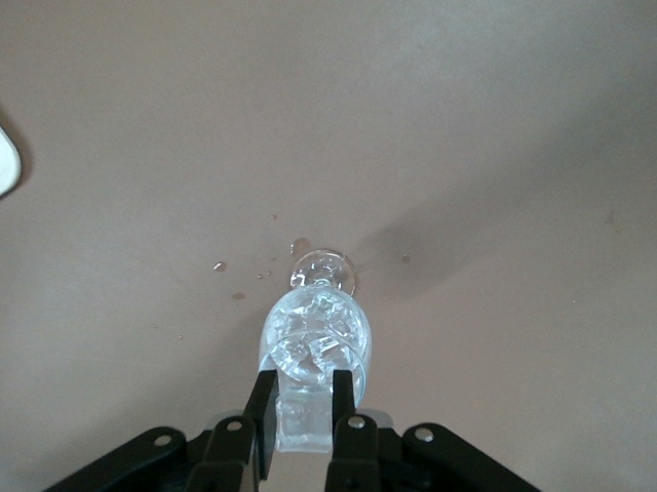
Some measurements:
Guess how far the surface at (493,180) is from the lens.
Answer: 39.5 cm
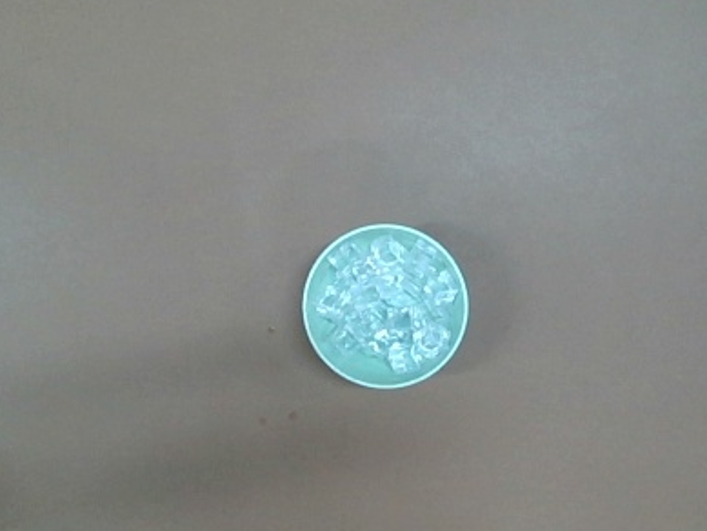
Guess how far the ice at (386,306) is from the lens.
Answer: 59.5 cm
